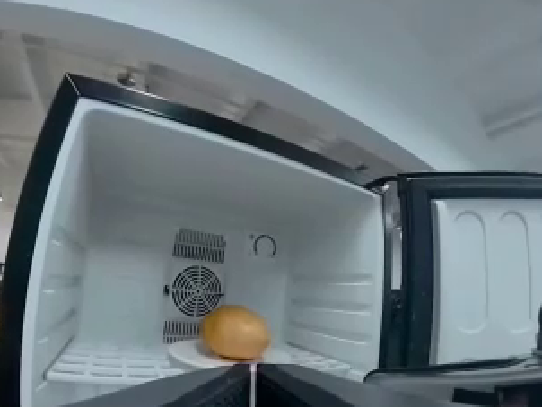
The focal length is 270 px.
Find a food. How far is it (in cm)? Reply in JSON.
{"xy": [237, 330], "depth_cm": 30.7}
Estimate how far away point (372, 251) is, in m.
0.345
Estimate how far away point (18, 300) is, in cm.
16.1
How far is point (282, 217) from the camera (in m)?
0.461
